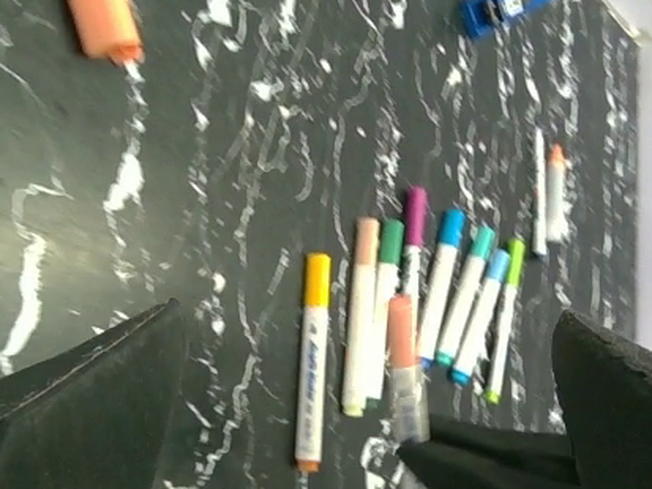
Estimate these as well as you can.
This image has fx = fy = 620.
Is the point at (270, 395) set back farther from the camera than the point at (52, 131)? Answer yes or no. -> Yes.
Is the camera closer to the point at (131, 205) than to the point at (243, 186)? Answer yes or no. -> Yes.
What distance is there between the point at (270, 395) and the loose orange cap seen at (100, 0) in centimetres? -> 21.0
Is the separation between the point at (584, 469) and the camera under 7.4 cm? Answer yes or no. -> No.
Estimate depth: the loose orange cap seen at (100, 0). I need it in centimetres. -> 26.0
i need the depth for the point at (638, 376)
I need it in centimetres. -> 9.6
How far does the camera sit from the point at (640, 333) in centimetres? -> 79.6
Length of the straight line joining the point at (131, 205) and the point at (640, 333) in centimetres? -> 73.0
